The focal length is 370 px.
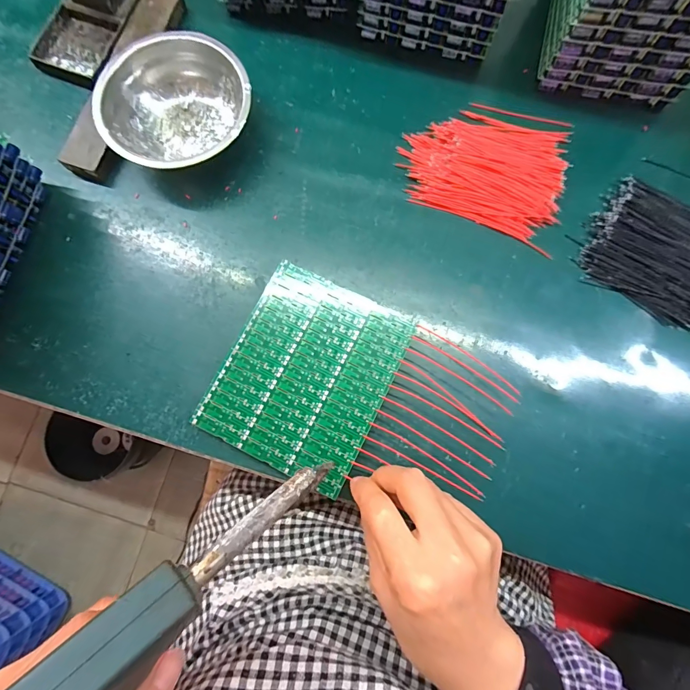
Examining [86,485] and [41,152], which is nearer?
[41,152]

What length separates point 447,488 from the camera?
0.283 meters

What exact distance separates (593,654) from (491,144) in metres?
0.401

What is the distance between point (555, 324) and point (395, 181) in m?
0.187

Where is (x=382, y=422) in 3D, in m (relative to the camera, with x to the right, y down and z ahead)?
(0.030, 0.062, 0.292)

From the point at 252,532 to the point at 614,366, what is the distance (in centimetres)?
30.3

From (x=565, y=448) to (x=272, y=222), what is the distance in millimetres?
307

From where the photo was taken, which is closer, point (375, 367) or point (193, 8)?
point (375, 367)

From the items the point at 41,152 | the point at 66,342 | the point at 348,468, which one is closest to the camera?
the point at 348,468

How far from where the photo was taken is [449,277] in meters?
0.316

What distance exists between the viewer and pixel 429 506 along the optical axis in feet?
0.710

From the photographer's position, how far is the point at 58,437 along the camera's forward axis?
81.1 cm

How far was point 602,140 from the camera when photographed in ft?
1.108

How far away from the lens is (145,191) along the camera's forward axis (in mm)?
335

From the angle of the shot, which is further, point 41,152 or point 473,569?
point 41,152

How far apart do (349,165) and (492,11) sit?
0.547 feet

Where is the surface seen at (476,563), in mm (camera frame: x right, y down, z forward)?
(73, 121, 202)

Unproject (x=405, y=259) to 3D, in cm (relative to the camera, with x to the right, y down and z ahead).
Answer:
(5.2, -7.4, 31.9)

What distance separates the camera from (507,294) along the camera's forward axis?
31.2cm

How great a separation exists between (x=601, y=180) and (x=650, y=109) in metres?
0.091

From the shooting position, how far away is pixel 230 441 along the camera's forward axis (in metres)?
0.278

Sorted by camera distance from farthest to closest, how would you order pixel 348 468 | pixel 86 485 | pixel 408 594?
pixel 86 485
pixel 348 468
pixel 408 594

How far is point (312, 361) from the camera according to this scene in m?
0.291
